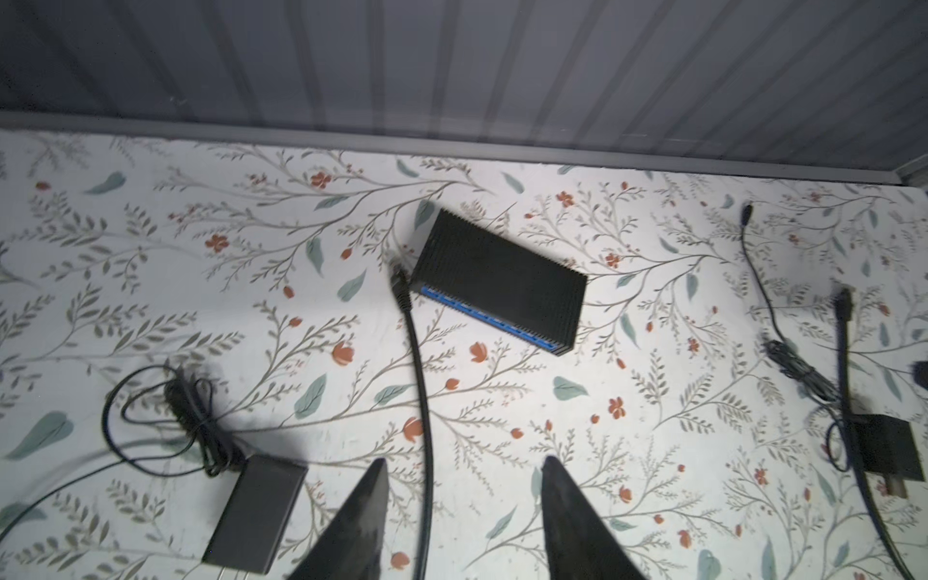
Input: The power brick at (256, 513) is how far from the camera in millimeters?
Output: 187
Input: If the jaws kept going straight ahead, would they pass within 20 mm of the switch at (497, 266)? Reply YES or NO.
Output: NO
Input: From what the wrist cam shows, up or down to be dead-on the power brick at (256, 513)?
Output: down
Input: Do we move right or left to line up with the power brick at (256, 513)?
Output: left
